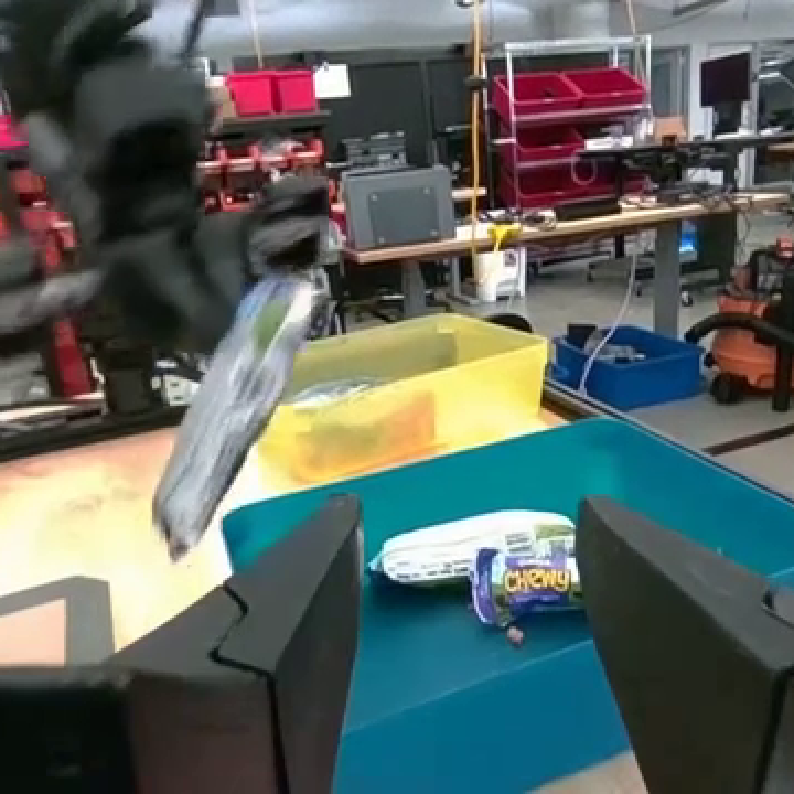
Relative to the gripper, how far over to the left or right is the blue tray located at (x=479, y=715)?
Right by 0.018 m

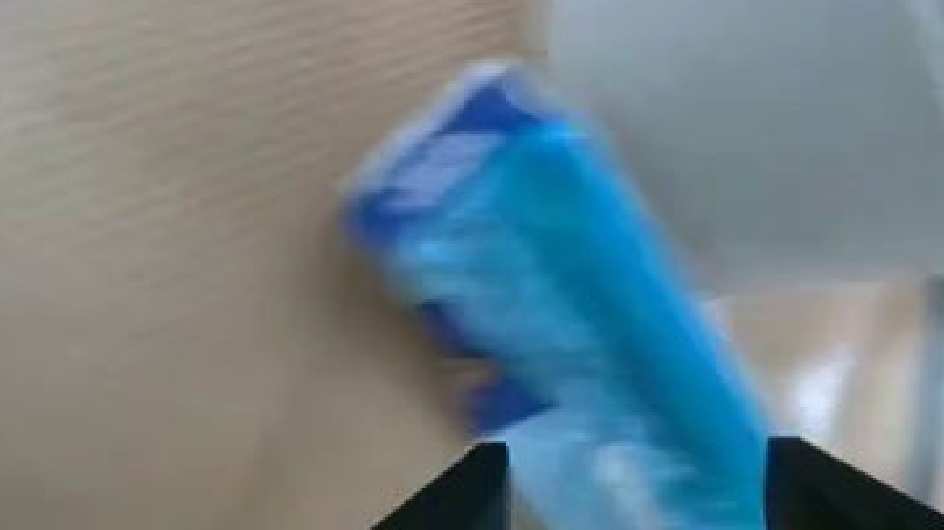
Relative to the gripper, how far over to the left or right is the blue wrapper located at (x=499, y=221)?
Left by 0.018 m

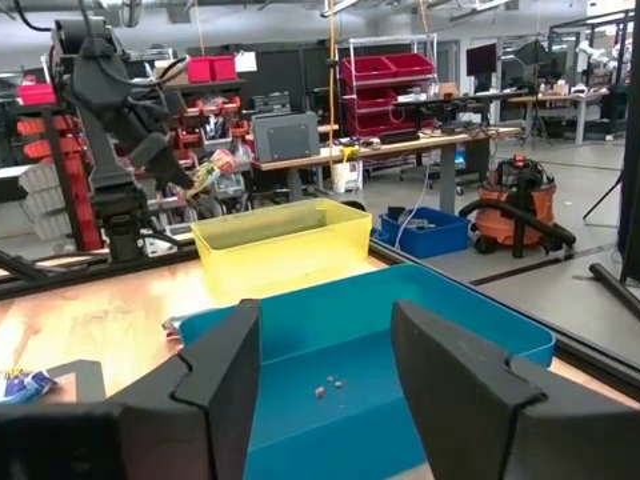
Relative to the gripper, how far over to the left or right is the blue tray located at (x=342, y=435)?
Right by 0.024 m

